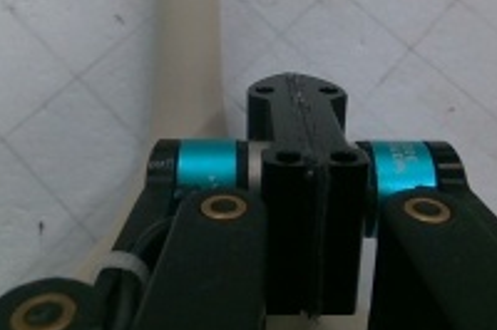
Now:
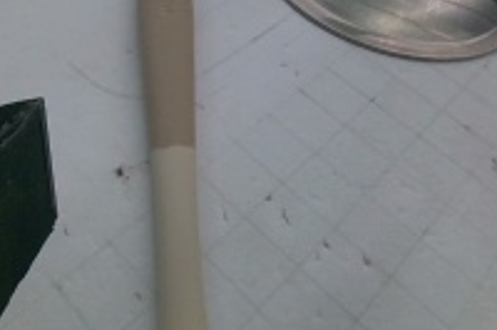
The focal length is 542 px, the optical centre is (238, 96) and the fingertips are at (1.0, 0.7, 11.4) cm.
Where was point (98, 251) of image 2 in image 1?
out of view
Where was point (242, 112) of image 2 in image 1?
out of view
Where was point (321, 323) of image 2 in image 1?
[365, 52]
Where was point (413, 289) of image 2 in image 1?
[486, 13]
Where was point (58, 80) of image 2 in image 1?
out of view
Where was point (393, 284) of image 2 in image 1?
[460, 7]
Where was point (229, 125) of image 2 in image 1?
out of view
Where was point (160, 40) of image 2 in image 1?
out of view
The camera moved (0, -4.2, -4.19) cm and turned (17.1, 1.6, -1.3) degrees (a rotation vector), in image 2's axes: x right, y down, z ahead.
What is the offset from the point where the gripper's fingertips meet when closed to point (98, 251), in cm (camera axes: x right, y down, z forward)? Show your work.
Match in image 1: out of view, so can't triangulate
Depth ≈ 16.9 cm
Right of the camera = (x − centre x) × depth / focal length = (98 − 238) × 16.9 / 542 = -4.4 cm
Down from the camera = (y − centre y) × depth / focal length = (251 − 96) × 16.9 / 542 = 4.8 cm
From the fingertips = (right, down, depth) − fingertips = (-4.4, 4.8, 16.9) − (1.0, 0.7, 11.4) = (-5.4, 4.1, 5.5) cm
Would the fingertips close on that exact spot? no
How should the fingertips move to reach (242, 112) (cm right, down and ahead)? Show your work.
Match in image 1: out of view, so can't triangulate
Depth ≈ 21.2 cm
Right of the camera = (x − centre x) × depth / focal length = (242 − 238) × 21.2 / 542 = 0.2 cm
Down from the camera = (y − centre y) × depth / focal length = (112 − 96) × 21.2 / 542 = 0.6 cm
From the fingertips = (right, down, depth) − fingertips = (0.2, 0.6, 21.2) − (1.0, 0.7, 11.4) = (-0.8, -0.1, 9.8) cm
Would the fingertips close on that exact spot? no
